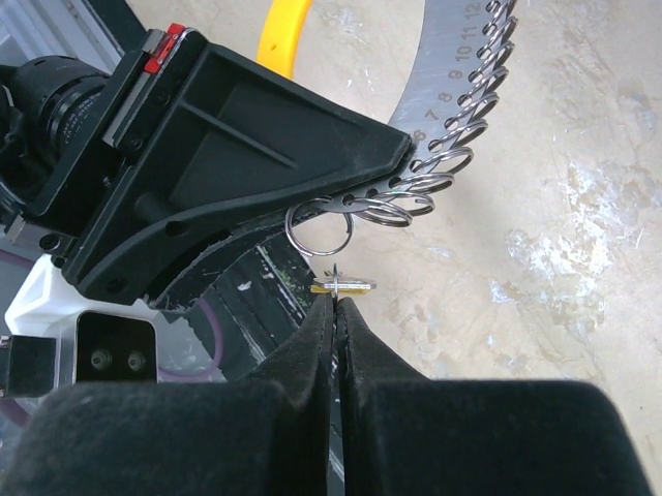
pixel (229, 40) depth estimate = 0.429 meters
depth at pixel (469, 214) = 0.404 meters
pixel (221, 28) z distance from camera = 0.429 meters
